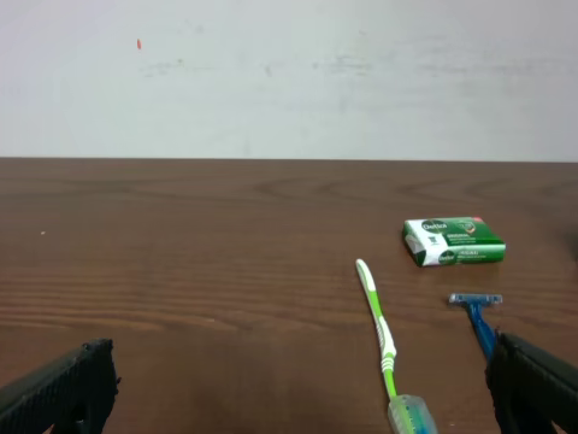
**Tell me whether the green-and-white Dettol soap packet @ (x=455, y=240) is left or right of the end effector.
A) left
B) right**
B)

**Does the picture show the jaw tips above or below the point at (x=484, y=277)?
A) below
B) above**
A)

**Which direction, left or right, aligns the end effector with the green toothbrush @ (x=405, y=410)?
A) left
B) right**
B)

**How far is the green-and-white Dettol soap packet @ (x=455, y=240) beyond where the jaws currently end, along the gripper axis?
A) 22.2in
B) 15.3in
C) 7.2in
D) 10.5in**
D)

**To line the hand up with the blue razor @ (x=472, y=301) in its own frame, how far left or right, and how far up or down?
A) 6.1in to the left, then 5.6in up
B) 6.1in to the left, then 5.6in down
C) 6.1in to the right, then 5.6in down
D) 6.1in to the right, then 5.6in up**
C)

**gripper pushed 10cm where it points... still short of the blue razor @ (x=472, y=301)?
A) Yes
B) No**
A)

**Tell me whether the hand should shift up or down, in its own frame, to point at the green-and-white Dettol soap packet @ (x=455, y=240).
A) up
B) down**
B)

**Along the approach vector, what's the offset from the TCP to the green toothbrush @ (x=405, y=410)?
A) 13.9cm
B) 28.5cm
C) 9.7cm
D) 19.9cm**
C)

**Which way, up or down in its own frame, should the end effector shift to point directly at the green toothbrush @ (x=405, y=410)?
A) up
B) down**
B)

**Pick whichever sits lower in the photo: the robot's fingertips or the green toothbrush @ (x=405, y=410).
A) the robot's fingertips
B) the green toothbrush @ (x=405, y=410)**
B)

